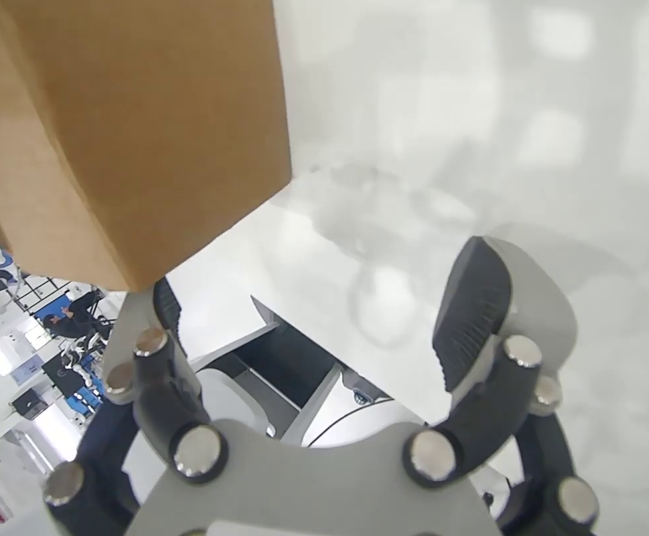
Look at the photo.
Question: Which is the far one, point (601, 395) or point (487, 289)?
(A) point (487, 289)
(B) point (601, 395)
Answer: B

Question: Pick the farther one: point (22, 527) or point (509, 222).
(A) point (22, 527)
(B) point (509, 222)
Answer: A

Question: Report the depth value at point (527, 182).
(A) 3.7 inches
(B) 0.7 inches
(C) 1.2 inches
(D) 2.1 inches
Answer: A

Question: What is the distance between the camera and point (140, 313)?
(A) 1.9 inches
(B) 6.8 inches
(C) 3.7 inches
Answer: C

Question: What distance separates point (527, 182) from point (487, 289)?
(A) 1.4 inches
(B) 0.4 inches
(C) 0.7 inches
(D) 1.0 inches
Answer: A

